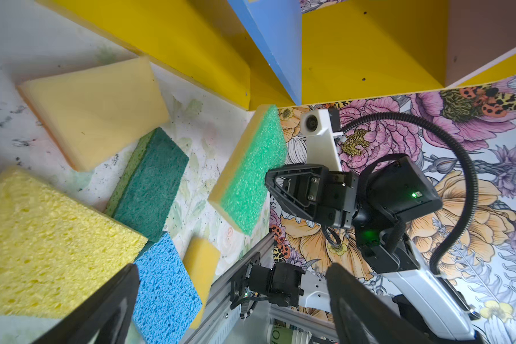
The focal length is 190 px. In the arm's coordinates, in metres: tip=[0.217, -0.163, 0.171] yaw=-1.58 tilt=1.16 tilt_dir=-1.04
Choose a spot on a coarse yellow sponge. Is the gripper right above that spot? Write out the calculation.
Coarse yellow sponge: pixel (46, 248)
Where the gripper would land: (80, 236)
Error right in the image ≈ -0.019 m
Error up in the image ≈ -0.003 m
Image right, in the arm's axes = (cos(yaw), sin(yaw)) = (cos(-1.58), sin(-1.58)) = (-0.009, -1.000)
Image up, in the arm's axes = (-sin(yaw), cos(yaw)) = (1.000, -0.009)
Move = error right × image right + error up × image up = -0.019 × (-0.009, -1.000) + (-0.003) × (1.000, -0.009) = (-0.003, 0.019) m
New position = tip + move = (0.217, -0.163) + (-0.003, 0.019) = (0.214, -0.144) m
Length of the move = √((-0.003)² + 0.019²) = 0.019 m
Lined up (within 0.02 m)? 0.019 < 0.02, so yes
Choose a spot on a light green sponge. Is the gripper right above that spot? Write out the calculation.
Light green sponge: pixel (238, 195)
Where the gripper would land: (80, 236)
Error right in the image ≈ 0.069 m
Error up in the image ≈ 0.030 m
Image right, in the arm's axes = (cos(yaw), sin(yaw)) = (cos(-1.58), sin(-1.58)) = (-0.009, -1.000)
Image up, in the arm's axes = (-sin(yaw), cos(yaw)) = (1.000, -0.009)
Move = error right × image right + error up × image up = 0.069 × (-0.009, -1.000) + 0.030 × (1.000, -0.009) = (0.029, -0.069) m
New position = tip + move = (0.217, -0.163) + (0.029, -0.069) = (0.246, -0.232) m
Length of the move = √(0.029² + (-0.069)²) = 0.075 m
Lined up (within 0.02 m)? 0.075 ≥ 0.02, so no
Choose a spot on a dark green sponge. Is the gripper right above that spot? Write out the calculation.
Dark green sponge: pixel (146, 190)
Where the gripper would land: (80, 236)
Error right in the image ≈ 0.070 m
Error up in the image ≈ 0.029 m
Image right, in the arm's axes = (cos(yaw), sin(yaw)) = (cos(-1.58), sin(-1.58)) = (-0.009, -1.000)
Image up, in the arm's axes = (-sin(yaw), cos(yaw)) = (1.000, -0.009)
Move = error right × image right + error up × image up = 0.070 × (-0.009, -1.000) + 0.029 × (1.000, -0.009) = (0.028, -0.070) m
New position = tip + move = (0.217, -0.163) + (0.028, -0.070) = (0.245, -0.233) m
Length of the move = √(0.028² + (-0.070)²) = 0.075 m
Lined up (within 0.02 m)? 0.075 ≥ 0.02, so no
